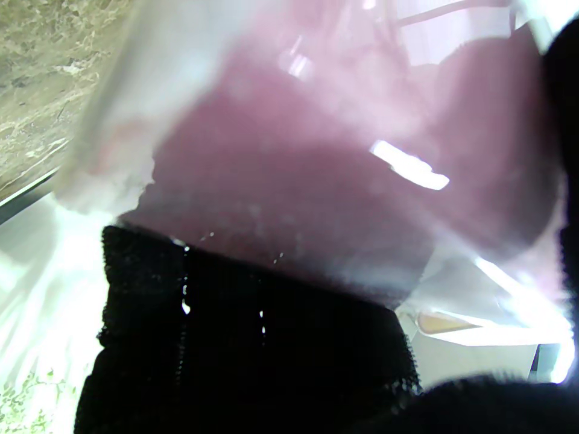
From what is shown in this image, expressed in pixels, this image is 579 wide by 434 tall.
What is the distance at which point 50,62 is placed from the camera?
0.772ft

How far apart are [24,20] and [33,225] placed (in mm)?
385

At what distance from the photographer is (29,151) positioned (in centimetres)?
33.8

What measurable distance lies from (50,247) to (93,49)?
1.161 ft

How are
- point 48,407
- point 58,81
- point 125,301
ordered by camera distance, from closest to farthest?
1. point 125,301
2. point 58,81
3. point 48,407

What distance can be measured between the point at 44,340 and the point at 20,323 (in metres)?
0.04

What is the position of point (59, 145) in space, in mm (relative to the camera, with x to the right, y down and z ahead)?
(-249, -78, 368)

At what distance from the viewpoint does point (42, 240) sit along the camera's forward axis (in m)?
0.49

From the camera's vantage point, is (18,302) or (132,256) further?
(18,302)

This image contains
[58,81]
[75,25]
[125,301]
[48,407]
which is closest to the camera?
[125,301]

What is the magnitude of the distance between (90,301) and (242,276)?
506 mm

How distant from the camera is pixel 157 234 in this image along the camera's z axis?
9.9 cm

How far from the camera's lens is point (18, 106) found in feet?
0.85

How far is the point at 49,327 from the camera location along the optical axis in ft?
1.56

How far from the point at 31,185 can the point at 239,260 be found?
44.5 centimetres

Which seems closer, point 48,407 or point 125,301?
point 125,301

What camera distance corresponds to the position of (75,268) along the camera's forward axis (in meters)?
0.50

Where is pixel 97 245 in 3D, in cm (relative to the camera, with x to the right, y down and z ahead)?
(-29.5, 4.4, 52.1)

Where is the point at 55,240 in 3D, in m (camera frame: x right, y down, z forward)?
(-0.341, 0.035, 0.496)

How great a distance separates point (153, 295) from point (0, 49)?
210 millimetres

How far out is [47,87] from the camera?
0.26m

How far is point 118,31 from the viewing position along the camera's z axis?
9.99 inches
